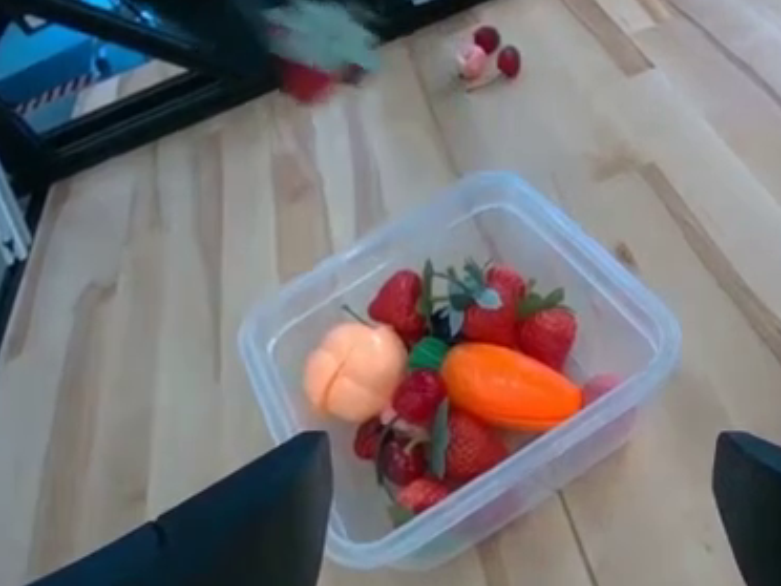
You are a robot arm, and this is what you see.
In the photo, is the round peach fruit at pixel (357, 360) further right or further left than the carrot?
left

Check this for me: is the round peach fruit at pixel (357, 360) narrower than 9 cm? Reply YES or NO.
YES

